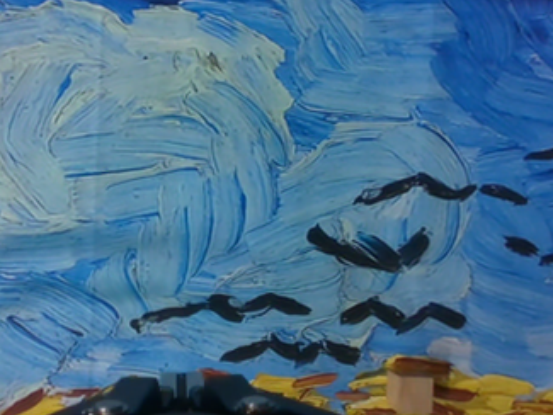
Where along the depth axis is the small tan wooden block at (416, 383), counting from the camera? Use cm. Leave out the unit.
44.0

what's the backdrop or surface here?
It's a printed or painted picture with thick, swirling brushstrokes, mostly blue.

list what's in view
painted picture, small tan block, dark gripper parts

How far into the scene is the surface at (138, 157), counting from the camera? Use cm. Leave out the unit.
41.9

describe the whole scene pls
A painting-style image of a swirling blue sky with black bird-like strokes fills most of the view, with yellow and reddish-brown strokes along the bottom. A small tan block-like object is near the bottom right. Blurry dark parts, probably the gripper, show at the bottom edge left of centre.

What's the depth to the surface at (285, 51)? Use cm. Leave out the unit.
43.8

